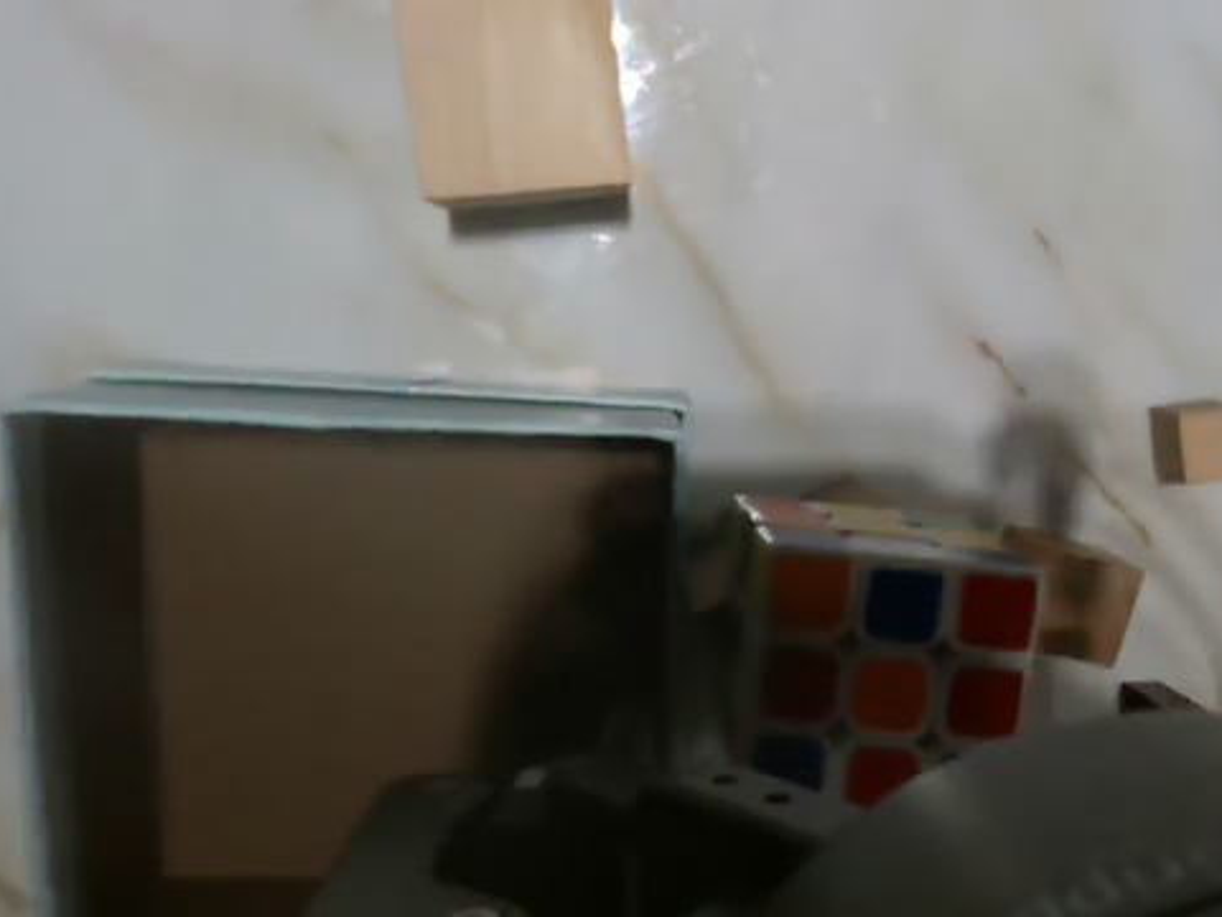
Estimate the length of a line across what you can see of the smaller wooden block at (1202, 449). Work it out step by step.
Actual size ≈ 2.3 cm
Opposite edges: (1199, 400), (1205, 481)
Apparent size = √((1205 - 1199)² + (481 - 400)²) = 81 px
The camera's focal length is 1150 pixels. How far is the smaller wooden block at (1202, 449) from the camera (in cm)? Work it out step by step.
Distance = focal length · actual size / apparent size = 1150 · 2.3 / 81 = 32.7 cm
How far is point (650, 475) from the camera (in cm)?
32.6
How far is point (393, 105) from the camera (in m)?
0.306
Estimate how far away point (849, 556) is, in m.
0.221
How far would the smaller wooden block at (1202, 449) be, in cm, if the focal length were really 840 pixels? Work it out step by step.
Distance = focal length · actual size / apparent size = 840 · 2.3 / 81 = 23.9 cm
